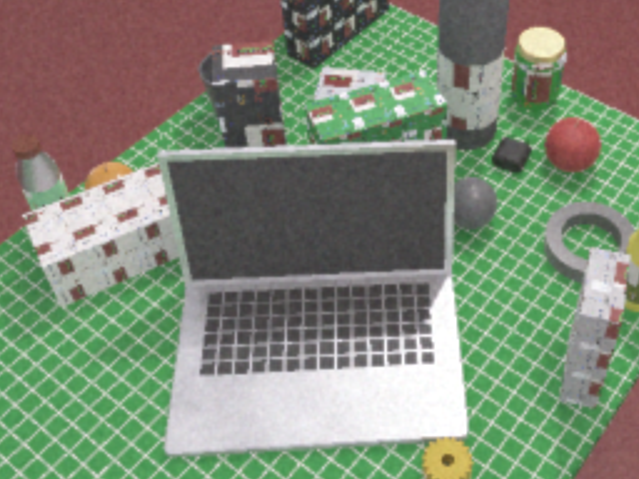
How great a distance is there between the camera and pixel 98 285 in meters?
1.141

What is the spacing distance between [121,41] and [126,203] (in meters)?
1.760

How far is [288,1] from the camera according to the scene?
1307mm

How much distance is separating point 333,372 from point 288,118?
1.406 ft

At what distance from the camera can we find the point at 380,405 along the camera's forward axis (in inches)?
39.78

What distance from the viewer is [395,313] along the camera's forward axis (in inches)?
42.54

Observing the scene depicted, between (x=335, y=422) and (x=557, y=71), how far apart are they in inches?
22.80

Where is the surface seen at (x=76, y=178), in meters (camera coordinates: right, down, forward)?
(-0.621, -0.161, 2.420)

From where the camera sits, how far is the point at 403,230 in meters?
1.065

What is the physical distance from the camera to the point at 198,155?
3.278ft

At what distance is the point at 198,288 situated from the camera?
112.6 centimetres

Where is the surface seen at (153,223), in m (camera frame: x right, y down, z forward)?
(-0.195, -0.021, 1.107)

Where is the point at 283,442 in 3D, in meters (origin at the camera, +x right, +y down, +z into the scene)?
(-0.036, 0.213, 0.994)

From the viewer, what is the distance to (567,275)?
1.103 meters

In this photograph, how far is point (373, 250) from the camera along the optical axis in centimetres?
108.7
